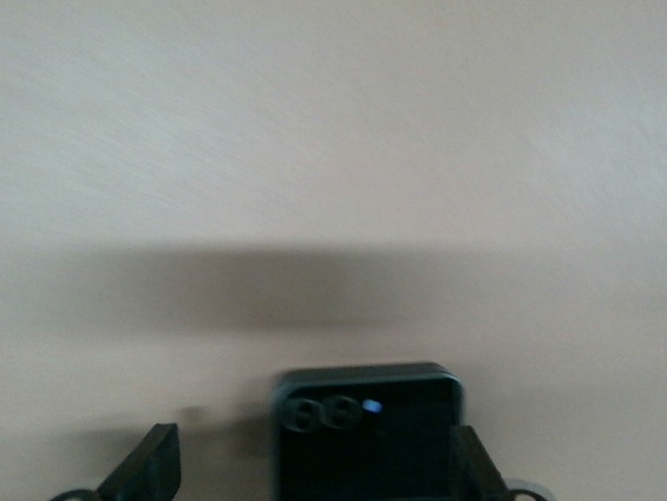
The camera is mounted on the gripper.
Q: Distance of the point at x=69, y=226 from the lens?
A: Approx. 14.9 cm
Q: Report the depth value at the point at x=151, y=79.
A: Approx. 15.0 cm
Q: Find the distance between the point at x=189, y=294 and the camera.
A: Approx. 15.9 cm
